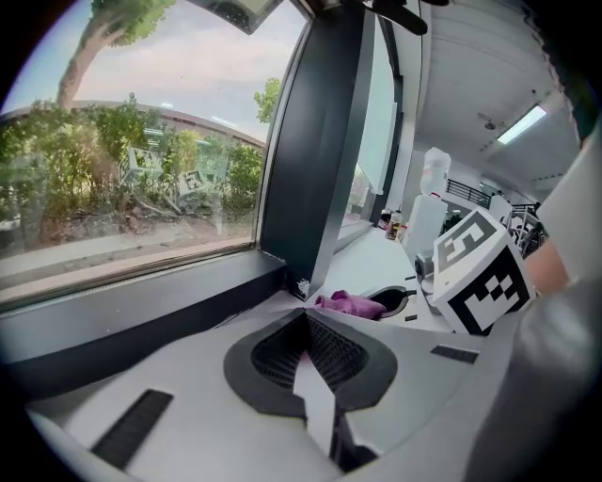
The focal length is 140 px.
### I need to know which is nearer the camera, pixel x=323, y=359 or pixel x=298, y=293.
pixel x=323, y=359

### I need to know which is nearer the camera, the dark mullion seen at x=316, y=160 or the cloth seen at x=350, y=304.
cloth

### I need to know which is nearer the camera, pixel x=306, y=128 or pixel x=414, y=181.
pixel x=306, y=128

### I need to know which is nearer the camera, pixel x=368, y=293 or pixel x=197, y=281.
pixel x=197, y=281

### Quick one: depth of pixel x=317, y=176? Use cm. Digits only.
18.0

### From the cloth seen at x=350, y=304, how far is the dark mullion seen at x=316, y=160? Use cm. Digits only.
18.1

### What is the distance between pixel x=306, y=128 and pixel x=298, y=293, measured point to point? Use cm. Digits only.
25.5

